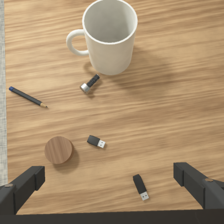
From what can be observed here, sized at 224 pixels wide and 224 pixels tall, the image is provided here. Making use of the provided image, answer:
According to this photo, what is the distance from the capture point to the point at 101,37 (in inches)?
16.85

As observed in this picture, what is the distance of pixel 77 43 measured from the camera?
1.439ft

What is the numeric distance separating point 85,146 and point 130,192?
4.67 inches

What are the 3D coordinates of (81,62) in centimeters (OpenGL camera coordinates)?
(-6.6, 10.7, -42.6)

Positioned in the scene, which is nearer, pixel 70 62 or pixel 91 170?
pixel 91 170

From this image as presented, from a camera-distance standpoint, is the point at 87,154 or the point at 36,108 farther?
the point at 36,108

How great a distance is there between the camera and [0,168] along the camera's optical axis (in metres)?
0.96

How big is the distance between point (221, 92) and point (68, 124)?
0.32 meters

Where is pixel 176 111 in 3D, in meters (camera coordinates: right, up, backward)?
(0.131, 0.001, -0.397)

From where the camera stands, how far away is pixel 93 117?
394mm

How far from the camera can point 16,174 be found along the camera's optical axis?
0.37 metres

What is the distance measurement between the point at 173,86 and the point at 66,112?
0.745 feet

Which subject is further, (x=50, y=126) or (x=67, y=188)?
(x=50, y=126)

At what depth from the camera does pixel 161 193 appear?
1.168 ft

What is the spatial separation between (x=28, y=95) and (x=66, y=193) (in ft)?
0.67

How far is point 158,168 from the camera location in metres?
0.37

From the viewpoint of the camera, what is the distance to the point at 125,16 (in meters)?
0.36

